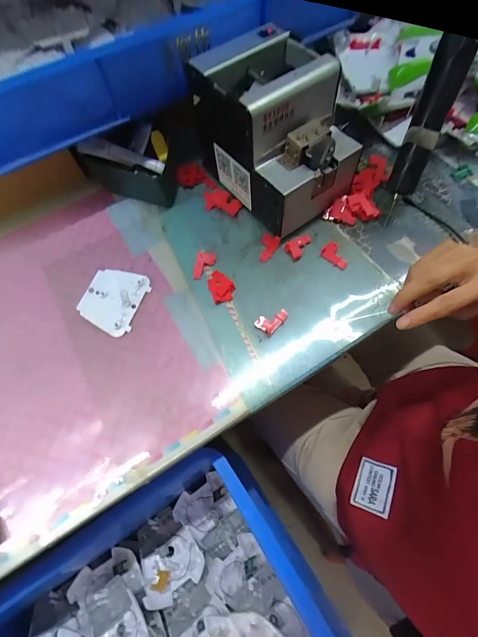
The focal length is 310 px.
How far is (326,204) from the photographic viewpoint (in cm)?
41.3

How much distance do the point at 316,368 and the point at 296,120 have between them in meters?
0.271

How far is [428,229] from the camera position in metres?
0.402

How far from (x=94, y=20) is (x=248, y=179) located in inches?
10.76

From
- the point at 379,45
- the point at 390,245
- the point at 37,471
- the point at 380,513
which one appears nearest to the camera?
the point at 37,471

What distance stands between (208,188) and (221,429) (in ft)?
1.097

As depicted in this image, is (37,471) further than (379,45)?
No

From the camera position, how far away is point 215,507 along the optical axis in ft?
1.654

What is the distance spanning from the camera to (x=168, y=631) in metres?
0.448

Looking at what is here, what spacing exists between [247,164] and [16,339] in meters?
0.349

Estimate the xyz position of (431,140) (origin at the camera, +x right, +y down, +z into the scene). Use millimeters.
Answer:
(220, -204, 356)

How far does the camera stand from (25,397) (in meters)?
0.345

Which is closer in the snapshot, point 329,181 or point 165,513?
point 329,181

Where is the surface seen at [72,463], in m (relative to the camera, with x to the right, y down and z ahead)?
(-0.168, 0.147, 0.314)

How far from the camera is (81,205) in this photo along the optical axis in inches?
18.23

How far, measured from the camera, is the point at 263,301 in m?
0.373

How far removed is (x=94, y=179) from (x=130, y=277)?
184 millimetres

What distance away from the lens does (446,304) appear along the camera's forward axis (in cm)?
25.3

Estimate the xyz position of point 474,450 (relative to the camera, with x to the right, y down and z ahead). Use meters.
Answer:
(0.186, 0.104, 0.246)

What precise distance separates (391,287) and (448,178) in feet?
0.693

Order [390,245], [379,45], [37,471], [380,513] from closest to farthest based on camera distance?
[37,471], [380,513], [390,245], [379,45]

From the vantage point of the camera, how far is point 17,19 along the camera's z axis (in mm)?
370
